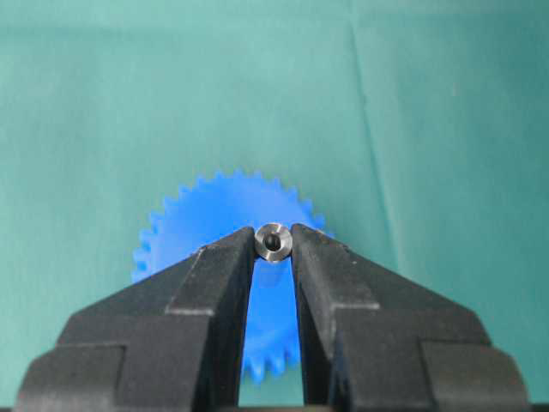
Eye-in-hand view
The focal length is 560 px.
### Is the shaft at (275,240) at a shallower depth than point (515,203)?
yes

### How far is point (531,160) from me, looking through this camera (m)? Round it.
0.31 m

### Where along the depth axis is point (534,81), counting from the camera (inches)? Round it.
13 in

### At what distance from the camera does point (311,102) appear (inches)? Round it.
13 in

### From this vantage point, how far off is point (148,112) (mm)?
312 mm

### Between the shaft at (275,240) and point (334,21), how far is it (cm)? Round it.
22 cm

